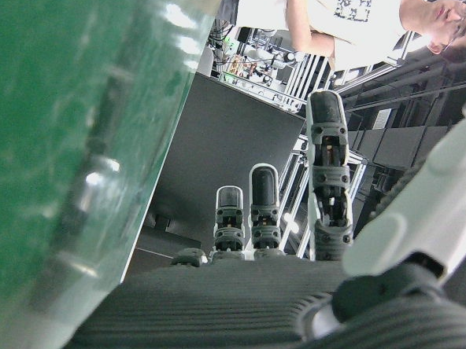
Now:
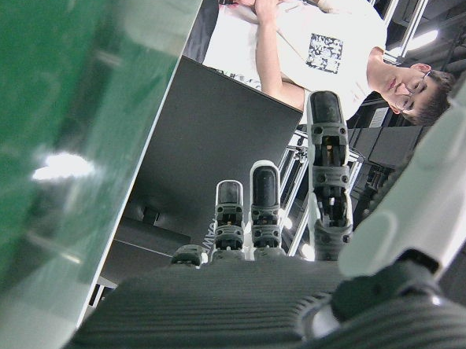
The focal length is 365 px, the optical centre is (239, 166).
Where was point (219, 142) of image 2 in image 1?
[227, 150]
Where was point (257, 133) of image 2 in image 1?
[264, 140]
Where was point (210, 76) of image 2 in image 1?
[217, 88]
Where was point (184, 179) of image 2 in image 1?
[194, 186]
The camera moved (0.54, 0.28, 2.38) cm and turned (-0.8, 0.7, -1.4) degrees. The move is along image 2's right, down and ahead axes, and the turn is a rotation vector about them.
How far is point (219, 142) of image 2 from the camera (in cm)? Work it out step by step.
Same point in image 1: (227, 150)
Lens distortion: small
Corrected for the turn = (227, 150) rotated by (0.8, -0.7, 1.4) degrees = (223, 145)
Shift in x = 223 − 219 = 4 px, too small to triangulate
Depth ≈ 54.0 cm
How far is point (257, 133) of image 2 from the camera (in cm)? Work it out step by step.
Same point in image 1: (264, 140)
Lens distortion: small
Corrected for the turn = (264, 140) rotated by (0.8, -0.7, 1.4) degrees = (260, 135)
Shift in x = 260 − 257 = 3 px, too small to triangulate
Depth ≈ 52.0 cm
